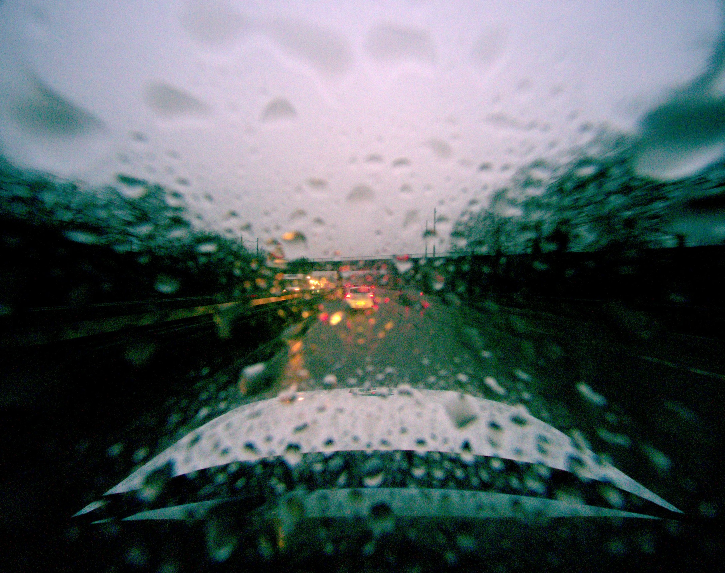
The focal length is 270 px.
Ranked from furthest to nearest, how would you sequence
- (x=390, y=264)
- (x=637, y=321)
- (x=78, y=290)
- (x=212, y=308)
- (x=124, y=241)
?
(x=390, y=264) → (x=124, y=241) → (x=78, y=290) → (x=637, y=321) → (x=212, y=308)

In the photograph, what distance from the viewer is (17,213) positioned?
16.8 metres

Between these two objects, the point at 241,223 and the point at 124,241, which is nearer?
the point at 241,223

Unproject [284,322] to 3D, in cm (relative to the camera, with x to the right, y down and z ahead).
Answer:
(-326, 144, 1070)

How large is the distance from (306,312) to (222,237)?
15.2 ft

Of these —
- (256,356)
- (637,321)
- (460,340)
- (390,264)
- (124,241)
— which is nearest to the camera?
(256,356)

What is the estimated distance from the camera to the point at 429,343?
7.05 m

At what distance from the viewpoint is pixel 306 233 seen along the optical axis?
12400 millimetres

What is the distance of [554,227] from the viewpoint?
2170 centimetres

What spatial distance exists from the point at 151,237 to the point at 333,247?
2622cm

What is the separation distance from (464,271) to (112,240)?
36.7 meters

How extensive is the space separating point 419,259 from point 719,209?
37369mm

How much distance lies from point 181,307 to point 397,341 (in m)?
5.06

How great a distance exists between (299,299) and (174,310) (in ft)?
23.3

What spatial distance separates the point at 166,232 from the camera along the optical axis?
27.2 m

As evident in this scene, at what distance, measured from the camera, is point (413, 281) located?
21383 mm

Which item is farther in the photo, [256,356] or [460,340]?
[460,340]

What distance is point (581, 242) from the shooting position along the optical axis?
40.3 ft

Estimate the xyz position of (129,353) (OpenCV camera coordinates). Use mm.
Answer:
(-3442, 981, 3930)

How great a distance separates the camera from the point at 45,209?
59.4 ft

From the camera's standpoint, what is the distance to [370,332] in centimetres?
1452

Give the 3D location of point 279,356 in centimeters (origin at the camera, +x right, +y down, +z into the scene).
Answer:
(-197, 156, 604)

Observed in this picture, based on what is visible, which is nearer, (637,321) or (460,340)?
(460,340)
